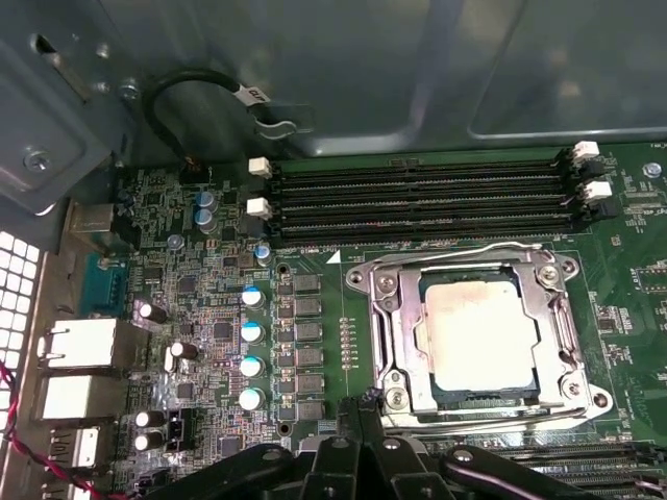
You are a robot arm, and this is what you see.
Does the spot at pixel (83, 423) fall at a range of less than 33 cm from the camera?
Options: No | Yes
Yes
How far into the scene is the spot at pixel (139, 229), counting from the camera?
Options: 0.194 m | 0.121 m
0.194 m
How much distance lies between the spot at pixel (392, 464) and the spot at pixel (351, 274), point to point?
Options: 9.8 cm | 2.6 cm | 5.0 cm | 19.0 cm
9.8 cm
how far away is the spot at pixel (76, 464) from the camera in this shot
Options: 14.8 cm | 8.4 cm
14.8 cm
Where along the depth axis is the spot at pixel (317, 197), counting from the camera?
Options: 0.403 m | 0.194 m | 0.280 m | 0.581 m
0.194 m
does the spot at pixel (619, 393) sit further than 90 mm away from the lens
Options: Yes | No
Yes
